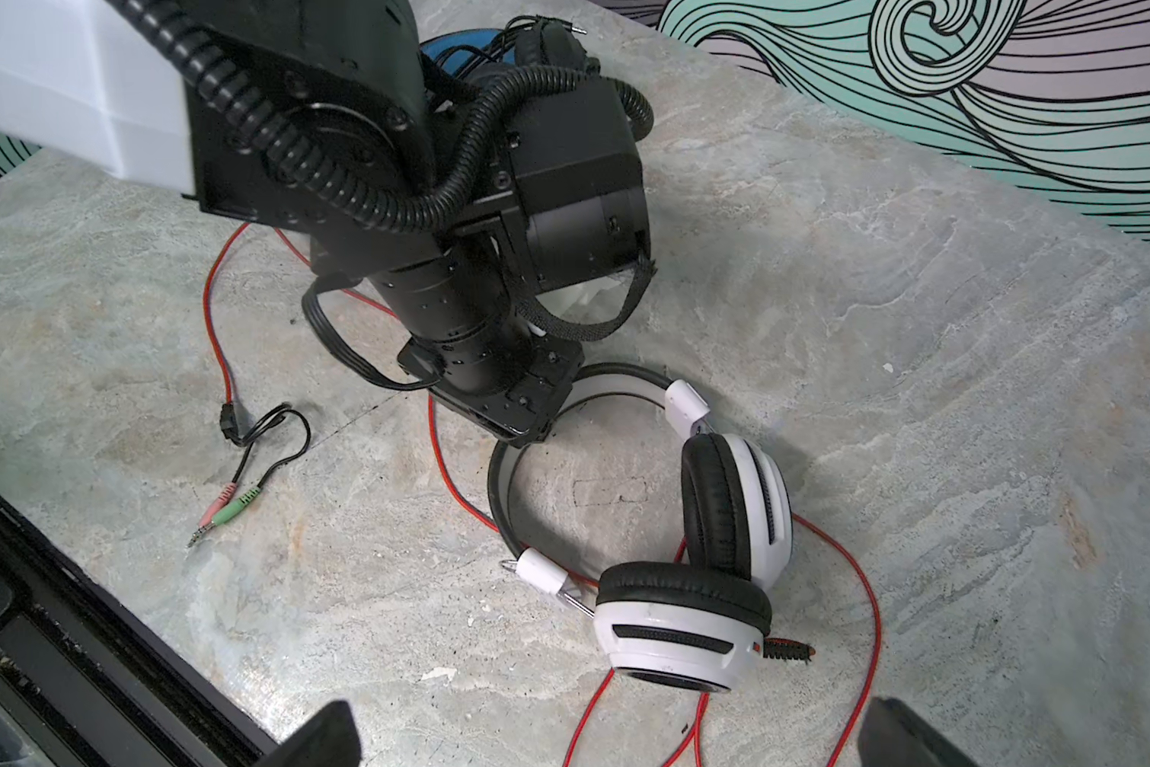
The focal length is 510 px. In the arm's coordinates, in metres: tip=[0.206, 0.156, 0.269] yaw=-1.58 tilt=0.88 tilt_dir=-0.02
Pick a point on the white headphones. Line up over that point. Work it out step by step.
White headphones: pixel (682, 621)
Where the gripper would land: (597, 688)
Gap right in the image ≈ 0.043 m
Gap up in the image ≈ 0.031 m
Image right, in the arm's axes = (cos(yaw), sin(yaw)) = (cos(-1.58), sin(-1.58)) = (-0.009, -1.000)
Image up, in the arm's axes = (-sin(yaw), cos(yaw)) = (1.000, -0.009)
Move = gap right × image right + gap up × image up = 0.043 × (-0.009, -1.000) + 0.031 × (1.000, -0.009) = (0.031, -0.043) m
Goal = tip + move = (0.206, 0.156) + (0.031, -0.043) = (0.237, 0.113) m
Distance to move = √(0.031² + (-0.043)²) = 0.053 m
Already lined up (within 0.02 m)? 0.053 ≥ 0.02, so no
